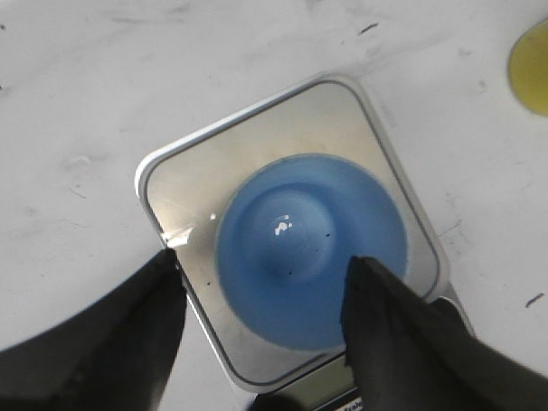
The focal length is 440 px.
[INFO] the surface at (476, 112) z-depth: 30 cm
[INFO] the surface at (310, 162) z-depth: 17 cm
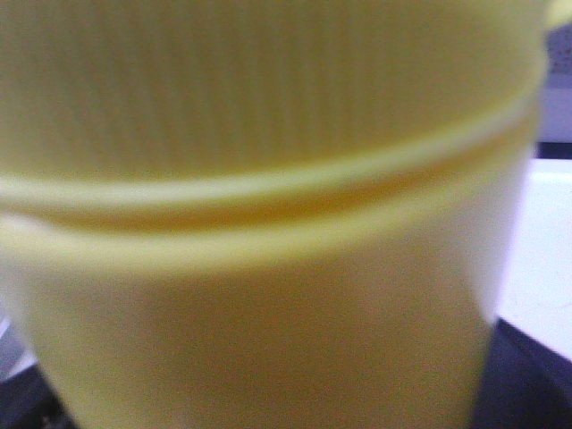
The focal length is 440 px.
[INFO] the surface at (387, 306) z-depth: 21 cm
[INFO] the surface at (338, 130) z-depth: 31 cm
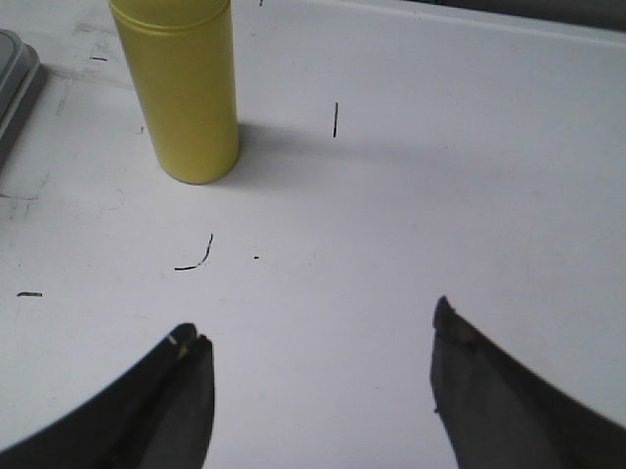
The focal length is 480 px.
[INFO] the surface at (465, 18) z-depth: 49 cm
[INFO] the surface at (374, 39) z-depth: 46 cm
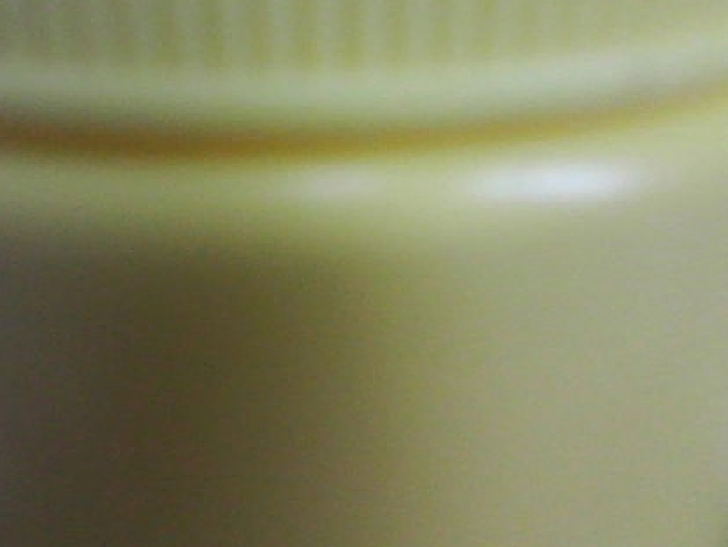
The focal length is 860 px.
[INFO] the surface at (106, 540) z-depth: 6 cm
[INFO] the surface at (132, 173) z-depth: 5 cm
